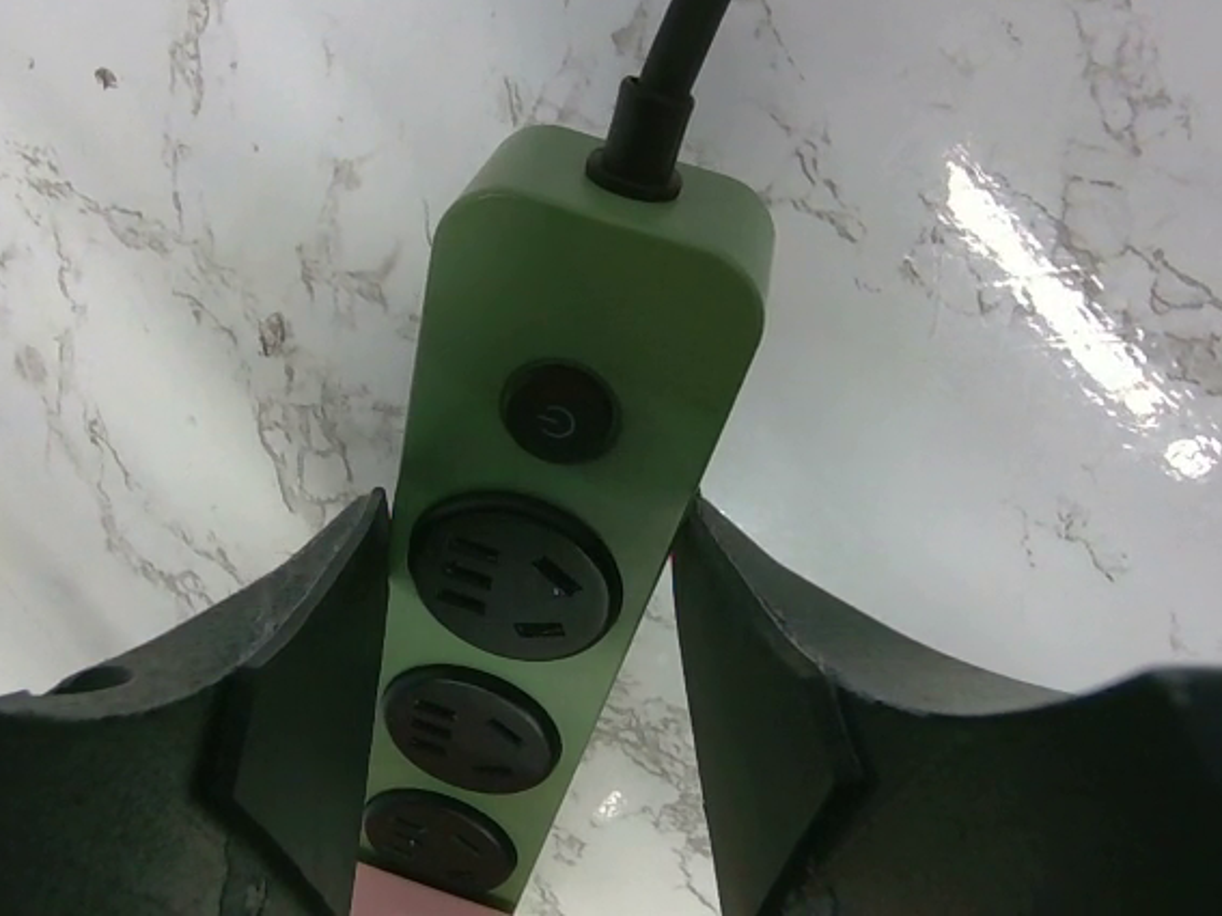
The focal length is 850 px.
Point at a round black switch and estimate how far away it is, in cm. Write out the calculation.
Position in the image: (559, 408)
Edges: (503, 412), (617, 412)
Span in pixels = 617 - 503 = 114 px
Physical span ≈ 1.6 cm
Distance from the camera = focal length × physical span / span in pixels = 850 × 1.6 / 114 = 11.9 cm
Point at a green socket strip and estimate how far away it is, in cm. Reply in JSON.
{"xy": [554, 270], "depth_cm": 10.7}
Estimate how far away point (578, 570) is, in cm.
13.0
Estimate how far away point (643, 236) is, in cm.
10.3
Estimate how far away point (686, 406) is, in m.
0.11
